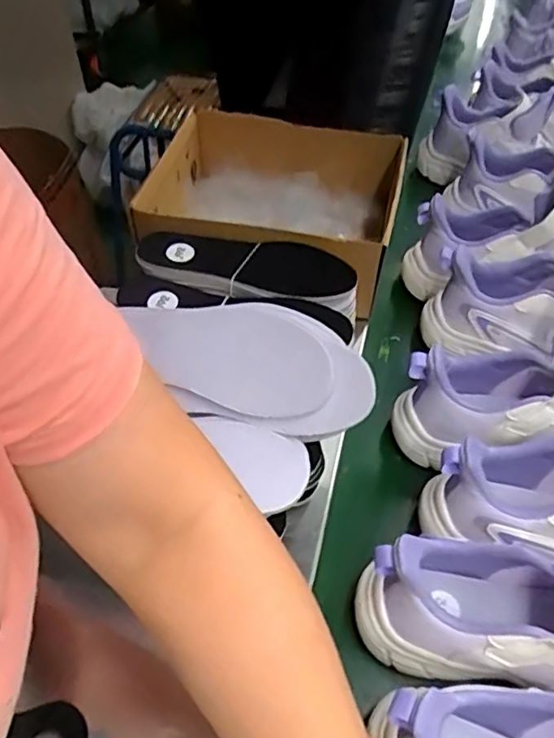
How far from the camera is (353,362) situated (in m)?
0.415

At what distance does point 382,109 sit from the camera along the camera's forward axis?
0.683 metres

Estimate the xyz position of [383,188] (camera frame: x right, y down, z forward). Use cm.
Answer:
(12.3, -20.9, 69.9)

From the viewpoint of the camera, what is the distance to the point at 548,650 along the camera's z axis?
1.197ft

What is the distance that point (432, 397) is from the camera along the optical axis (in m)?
0.504

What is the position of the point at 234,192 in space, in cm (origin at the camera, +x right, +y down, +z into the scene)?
(-5.3, -21.9, 74.8)

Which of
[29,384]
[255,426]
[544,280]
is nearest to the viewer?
[29,384]

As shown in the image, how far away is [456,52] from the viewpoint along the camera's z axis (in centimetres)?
112.8

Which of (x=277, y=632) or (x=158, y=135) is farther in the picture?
(x=158, y=135)

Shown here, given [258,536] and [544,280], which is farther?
[544,280]

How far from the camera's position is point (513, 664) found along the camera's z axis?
0.382 m

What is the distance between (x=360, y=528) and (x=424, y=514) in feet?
0.323

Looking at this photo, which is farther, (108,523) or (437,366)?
(437,366)

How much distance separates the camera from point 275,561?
275mm

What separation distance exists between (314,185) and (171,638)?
577 millimetres

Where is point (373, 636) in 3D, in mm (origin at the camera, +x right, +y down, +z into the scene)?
(70, 195, 441)

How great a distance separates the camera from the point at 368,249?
1.853 ft

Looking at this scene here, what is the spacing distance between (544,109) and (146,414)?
2.189 feet

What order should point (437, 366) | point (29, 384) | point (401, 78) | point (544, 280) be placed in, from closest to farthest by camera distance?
1. point (29, 384)
2. point (437, 366)
3. point (544, 280)
4. point (401, 78)

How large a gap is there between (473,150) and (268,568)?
0.630 metres

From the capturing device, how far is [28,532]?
0.247 meters

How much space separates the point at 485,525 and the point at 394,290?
1.128 ft

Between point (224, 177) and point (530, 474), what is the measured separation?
498mm
